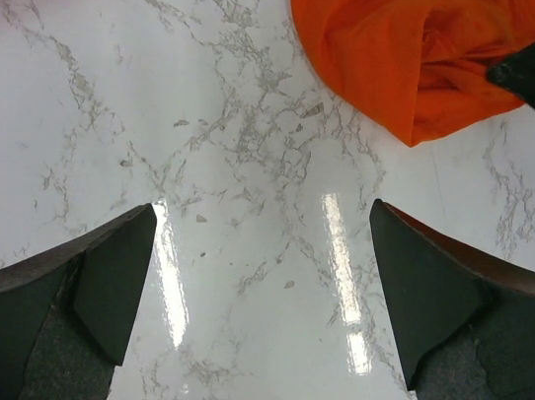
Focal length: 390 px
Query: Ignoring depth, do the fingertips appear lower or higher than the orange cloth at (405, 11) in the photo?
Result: lower
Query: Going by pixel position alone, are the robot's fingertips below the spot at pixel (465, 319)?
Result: no
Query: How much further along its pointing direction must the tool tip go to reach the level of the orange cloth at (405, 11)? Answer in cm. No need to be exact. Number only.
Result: 21
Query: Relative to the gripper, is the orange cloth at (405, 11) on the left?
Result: no
